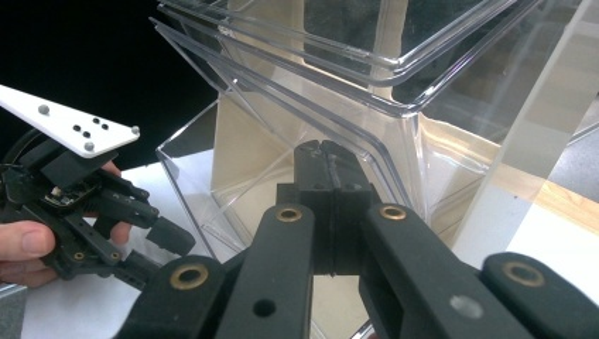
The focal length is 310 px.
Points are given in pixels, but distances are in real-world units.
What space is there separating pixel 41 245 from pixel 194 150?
160 mm

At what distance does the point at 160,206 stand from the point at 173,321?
33.8 centimetres

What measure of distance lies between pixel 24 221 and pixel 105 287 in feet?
0.298

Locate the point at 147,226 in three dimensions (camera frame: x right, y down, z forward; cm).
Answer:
(-12.9, 4.9, 26.0)

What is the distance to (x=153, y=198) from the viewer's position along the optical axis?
36.6 cm

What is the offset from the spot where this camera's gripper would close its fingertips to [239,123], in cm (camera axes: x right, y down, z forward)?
(-7.6, -5.8, 23.3)

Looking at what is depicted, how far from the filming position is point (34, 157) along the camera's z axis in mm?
207

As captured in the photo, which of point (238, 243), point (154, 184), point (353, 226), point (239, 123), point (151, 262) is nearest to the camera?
point (353, 226)

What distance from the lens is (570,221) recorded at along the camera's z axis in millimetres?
335

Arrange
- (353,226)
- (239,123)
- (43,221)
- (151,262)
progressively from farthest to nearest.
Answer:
1. (239,123)
2. (151,262)
3. (43,221)
4. (353,226)

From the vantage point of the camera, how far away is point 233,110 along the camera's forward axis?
0.332m

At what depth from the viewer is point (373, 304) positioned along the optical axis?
0.249 feet

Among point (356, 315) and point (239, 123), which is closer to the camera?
point (356, 315)

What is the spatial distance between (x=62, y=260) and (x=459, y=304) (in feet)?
0.894

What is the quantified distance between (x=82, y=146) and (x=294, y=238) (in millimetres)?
191

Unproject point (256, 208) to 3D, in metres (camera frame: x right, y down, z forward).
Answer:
(-0.049, 0.045, 0.351)

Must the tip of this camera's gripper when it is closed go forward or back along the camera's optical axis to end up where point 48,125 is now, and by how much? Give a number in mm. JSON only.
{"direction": "forward", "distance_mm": 78}

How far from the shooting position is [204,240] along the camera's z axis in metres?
0.309

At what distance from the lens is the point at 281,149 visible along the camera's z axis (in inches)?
15.75

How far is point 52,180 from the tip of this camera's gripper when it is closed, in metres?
0.200

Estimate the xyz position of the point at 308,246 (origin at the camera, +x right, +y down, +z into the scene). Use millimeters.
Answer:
(2, 16, 65)

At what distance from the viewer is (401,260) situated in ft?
0.196

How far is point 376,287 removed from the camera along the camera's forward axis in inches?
3.00

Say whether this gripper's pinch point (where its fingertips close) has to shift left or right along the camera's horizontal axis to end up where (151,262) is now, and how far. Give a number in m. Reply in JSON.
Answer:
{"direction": "left", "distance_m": 0.127}

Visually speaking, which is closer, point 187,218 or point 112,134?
point 112,134

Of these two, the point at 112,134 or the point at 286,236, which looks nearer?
the point at 286,236
